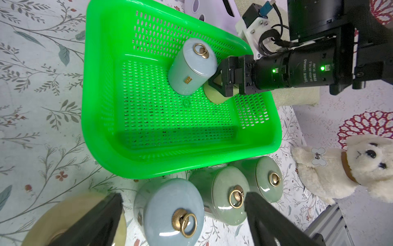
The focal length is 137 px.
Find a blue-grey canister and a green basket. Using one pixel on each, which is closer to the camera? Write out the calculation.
Blue-grey canister: pixel (191, 68), depth ≈ 25.1 cm
Green basket: pixel (191, 166), depth ≈ 18.0 cm
Compare the depths: 18.0 < 25.1
Closer to the camera: green basket
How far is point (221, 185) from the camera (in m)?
0.209
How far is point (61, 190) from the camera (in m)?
0.188
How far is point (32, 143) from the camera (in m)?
0.188
